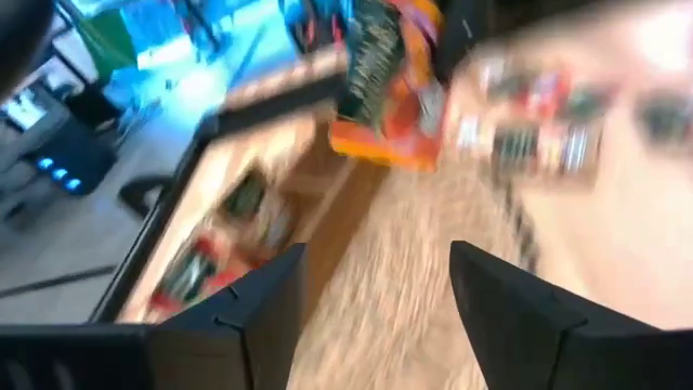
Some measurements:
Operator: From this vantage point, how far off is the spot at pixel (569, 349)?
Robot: 5.7 centimeters.
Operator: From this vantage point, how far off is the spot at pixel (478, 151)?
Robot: 33.6 centimeters.
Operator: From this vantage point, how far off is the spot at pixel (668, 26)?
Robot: 35.6 centimeters.
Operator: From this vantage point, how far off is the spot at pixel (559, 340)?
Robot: 5.9 centimeters.
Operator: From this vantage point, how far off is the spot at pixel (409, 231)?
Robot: 30.2 centimeters.
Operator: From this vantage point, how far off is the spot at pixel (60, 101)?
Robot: 311.4 centimeters.
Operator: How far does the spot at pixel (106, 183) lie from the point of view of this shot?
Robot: 286.6 centimeters.
